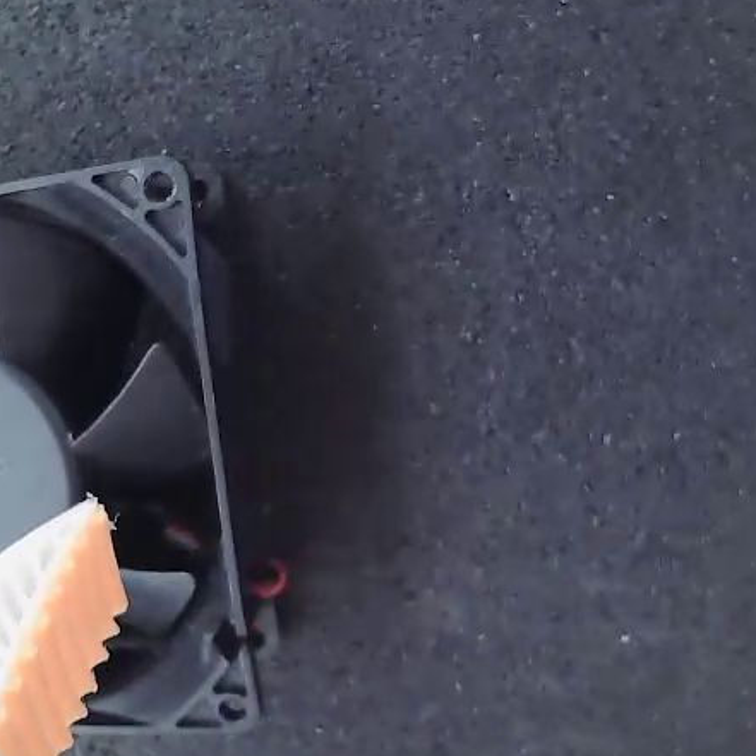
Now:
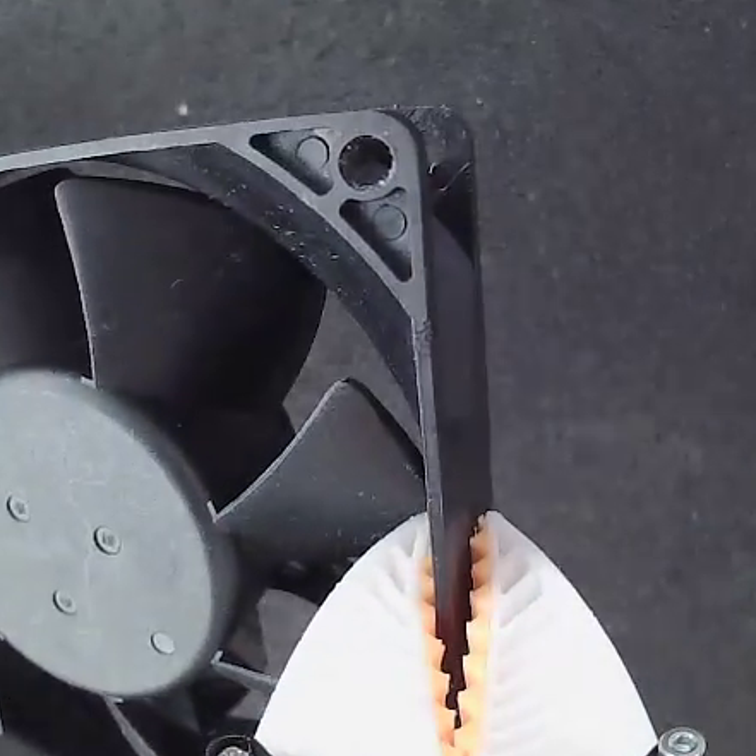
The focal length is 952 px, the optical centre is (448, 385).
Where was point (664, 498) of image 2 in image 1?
[416, 664]
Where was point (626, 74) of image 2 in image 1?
[353, 109]
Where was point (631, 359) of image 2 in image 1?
[361, 499]
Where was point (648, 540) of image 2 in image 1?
[400, 711]
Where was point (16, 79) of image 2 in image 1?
out of view
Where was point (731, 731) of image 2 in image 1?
out of view
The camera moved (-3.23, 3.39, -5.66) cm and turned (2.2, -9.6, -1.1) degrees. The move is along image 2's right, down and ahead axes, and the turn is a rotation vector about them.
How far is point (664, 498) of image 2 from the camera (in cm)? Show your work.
Same point in image 1: (416, 664)
Lens distortion: too large to triangulate
Depth by eye ≈ 23.4 cm
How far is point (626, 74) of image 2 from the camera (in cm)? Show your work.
Same point in image 1: (353, 109)
Lens distortion: too large to triangulate
Depth by eye ≈ 21.5 cm
